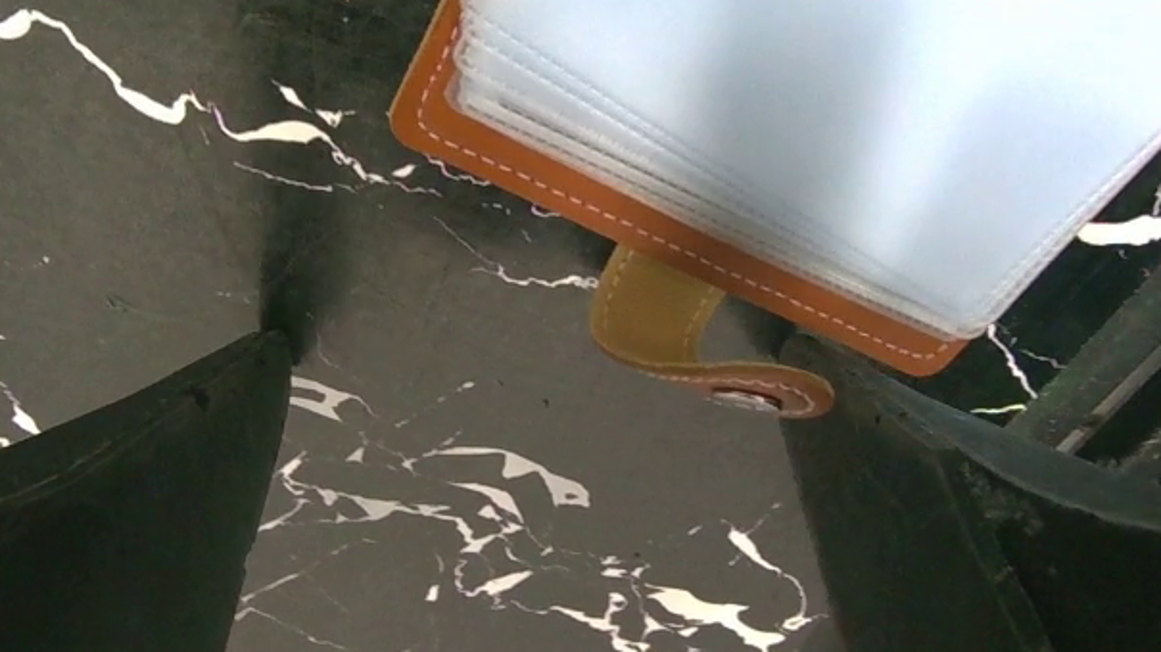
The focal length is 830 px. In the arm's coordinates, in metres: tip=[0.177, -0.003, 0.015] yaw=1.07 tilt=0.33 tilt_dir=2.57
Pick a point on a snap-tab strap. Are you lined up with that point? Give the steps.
Snap-tab strap: pixel (655, 303)
Spot straight below the gripper: (527, 348)
Offset right in the image ~ 0.021 m
Offset up in the image ~ 0.015 m
Image right, in the arm's axes = (cos(yaw), sin(yaw)) = (cos(1.07), sin(1.07)) = (0.480, 0.877)
Image up, in the arm's axes = (-sin(yaw), cos(yaw)) = (-0.877, 0.480)
Move = offset right * image right + offset up * image up = 0.021 * (0.480, 0.877) + 0.015 * (-0.877, 0.480) = (-0.003, 0.026) m
Goal = tip + move = (0.177, -0.003) + (-0.003, 0.026) = (0.174, 0.023) m
Distance to move = sqrt((-0.003)**2 + 0.026**2) = 0.026 m
Lined up (within 0.02 m)? 0.026 >= 0.02, so no
